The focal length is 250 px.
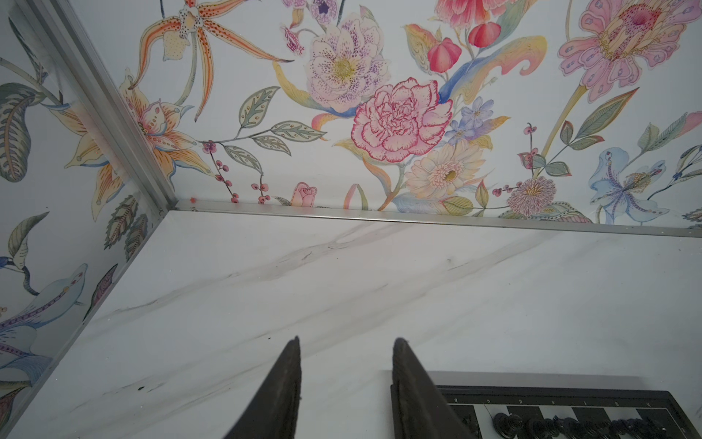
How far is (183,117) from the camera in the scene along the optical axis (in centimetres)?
39.8

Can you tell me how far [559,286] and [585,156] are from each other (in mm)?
228

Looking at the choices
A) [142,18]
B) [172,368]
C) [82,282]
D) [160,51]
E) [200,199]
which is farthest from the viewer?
[200,199]

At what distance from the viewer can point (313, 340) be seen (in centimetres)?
31.8

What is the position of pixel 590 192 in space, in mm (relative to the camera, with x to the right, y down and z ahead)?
(482, -38, 488)

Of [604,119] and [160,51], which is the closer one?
[160,51]

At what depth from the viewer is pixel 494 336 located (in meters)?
0.33

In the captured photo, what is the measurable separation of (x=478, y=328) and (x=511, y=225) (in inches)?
9.40

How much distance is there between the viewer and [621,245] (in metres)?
0.45

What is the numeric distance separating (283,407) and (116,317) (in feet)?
1.29

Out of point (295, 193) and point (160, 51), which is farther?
point (295, 193)

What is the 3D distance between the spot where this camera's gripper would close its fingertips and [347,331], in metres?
0.25

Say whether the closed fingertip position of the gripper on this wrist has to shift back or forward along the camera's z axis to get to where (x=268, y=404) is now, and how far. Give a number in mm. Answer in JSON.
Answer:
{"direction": "back", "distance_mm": 30}

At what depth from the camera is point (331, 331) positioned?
1.071ft

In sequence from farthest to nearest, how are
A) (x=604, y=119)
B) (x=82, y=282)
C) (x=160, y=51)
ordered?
(x=604, y=119), (x=82, y=282), (x=160, y=51)

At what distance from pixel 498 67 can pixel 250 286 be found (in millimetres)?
465

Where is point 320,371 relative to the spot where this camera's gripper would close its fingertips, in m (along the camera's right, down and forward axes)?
(-0.032, 0.126, 0.201)

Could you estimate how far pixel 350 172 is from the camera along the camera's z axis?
46.1cm

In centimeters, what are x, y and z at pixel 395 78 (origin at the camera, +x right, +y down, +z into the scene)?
(7.0, -18.4, 36.1)

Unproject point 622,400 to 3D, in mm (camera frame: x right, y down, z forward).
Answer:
(302, 191, 270)

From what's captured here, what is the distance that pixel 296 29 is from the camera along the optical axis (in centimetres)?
32.3

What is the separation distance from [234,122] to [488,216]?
1.696 ft

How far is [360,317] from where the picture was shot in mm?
341

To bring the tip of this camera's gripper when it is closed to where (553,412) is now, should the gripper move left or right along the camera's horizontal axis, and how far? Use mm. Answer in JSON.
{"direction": "right", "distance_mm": 218}

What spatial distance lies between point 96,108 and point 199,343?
1.131 feet

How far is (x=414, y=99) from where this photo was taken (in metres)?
0.38

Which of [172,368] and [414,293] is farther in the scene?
[414,293]
